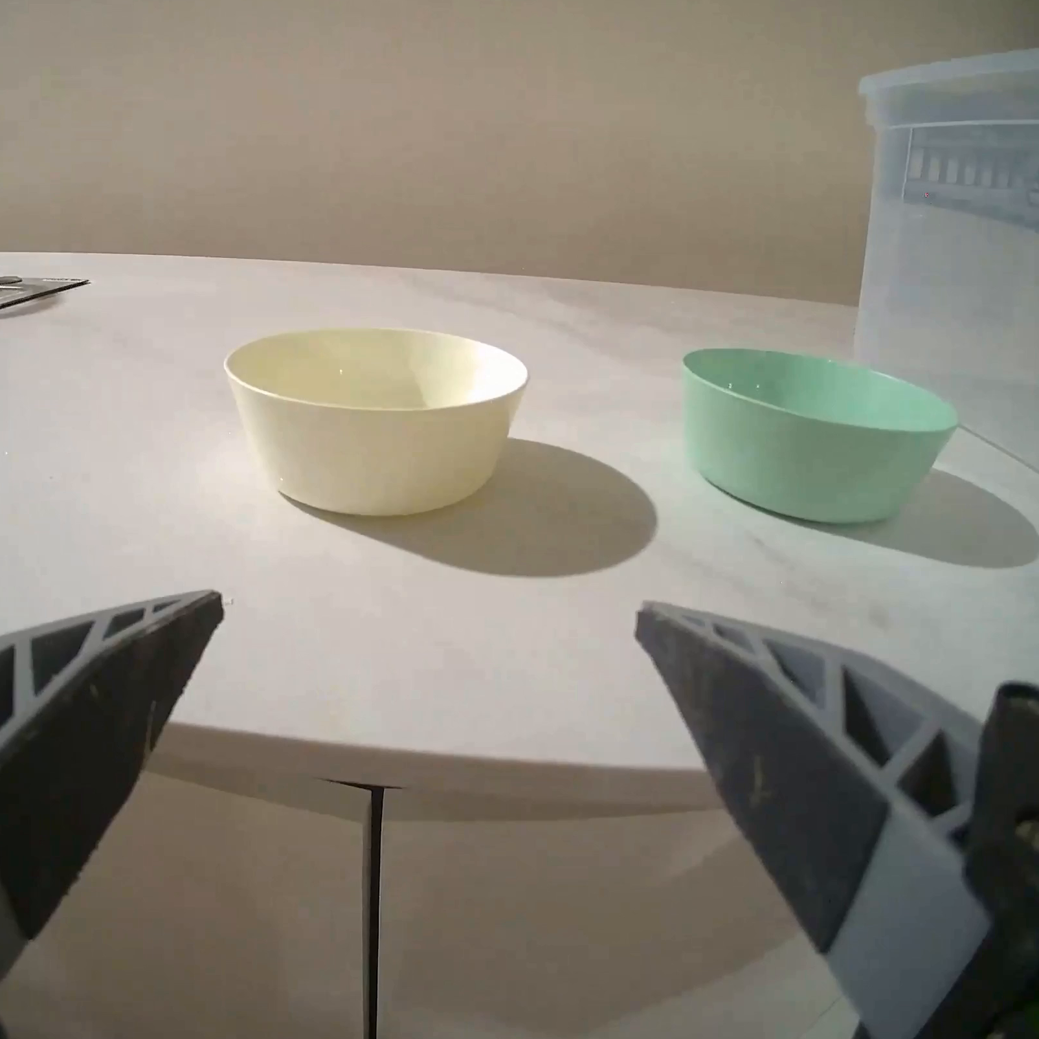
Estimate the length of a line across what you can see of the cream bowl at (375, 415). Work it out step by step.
Real span ≈ 9.6 cm
Edges: (242, 420), (511, 425)
Apparent span = √((511 − 242)² + (425 − 420)²) = 269 px
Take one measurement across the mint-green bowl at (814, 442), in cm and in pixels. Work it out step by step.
Real span ≈ 9.8 cm
Edges: (683, 413), (933, 463)
Apparent span = √((933 − 683)² + (463 − 413)²) = 255 px
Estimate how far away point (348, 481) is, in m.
0.216
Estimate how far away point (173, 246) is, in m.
1.169
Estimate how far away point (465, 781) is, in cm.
13.2
